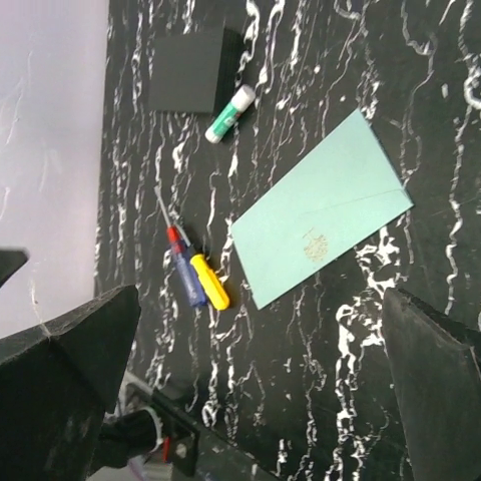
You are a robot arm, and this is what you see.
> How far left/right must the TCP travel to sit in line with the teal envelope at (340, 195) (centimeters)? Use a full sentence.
Lining my fingers up with the teal envelope at (340, 195) takes a sideways move of 6.9 cm to the right.
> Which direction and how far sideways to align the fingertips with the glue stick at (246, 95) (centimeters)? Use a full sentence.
The side offset from the fingertips to the glue stick at (246, 95) works out to 2.7 cm to the left.
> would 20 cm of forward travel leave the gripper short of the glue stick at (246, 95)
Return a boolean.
true
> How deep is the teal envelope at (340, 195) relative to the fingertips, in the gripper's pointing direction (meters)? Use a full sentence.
The fingertips would draw level with the teal envelope at (340, 195) after a forward move of 0.224 m.
